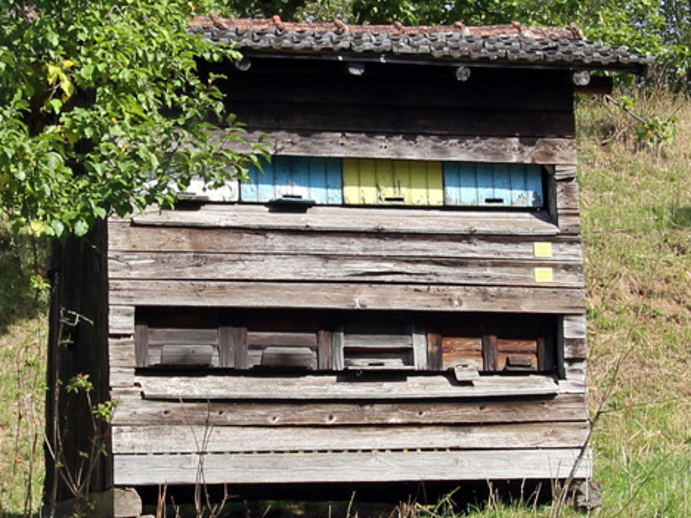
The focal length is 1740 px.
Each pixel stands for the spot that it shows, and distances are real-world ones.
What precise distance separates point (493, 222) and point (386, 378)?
48.4 inches

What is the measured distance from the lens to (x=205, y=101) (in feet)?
31.1

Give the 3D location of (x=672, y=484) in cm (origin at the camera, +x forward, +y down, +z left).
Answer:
(1113, 144, -207)

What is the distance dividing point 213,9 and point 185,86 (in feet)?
5.94

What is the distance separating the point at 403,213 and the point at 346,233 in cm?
43

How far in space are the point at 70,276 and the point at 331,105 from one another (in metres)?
2.32

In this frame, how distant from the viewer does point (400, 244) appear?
36.3 feet

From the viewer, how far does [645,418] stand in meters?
15.5

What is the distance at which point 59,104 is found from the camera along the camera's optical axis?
350 inches

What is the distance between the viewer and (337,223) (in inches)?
433

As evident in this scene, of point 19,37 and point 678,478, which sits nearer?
point 19,37

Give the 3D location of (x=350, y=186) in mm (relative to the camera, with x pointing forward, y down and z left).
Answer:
(11192, -462, -26)

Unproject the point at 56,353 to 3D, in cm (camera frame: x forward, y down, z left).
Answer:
(1164, 64, 195)

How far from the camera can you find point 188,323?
10.8 metres

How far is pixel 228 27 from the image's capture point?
34.5ft

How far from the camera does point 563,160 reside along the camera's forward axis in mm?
11427

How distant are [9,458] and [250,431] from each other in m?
3.79

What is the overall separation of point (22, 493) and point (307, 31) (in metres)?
4.41

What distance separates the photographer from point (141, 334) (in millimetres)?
10700
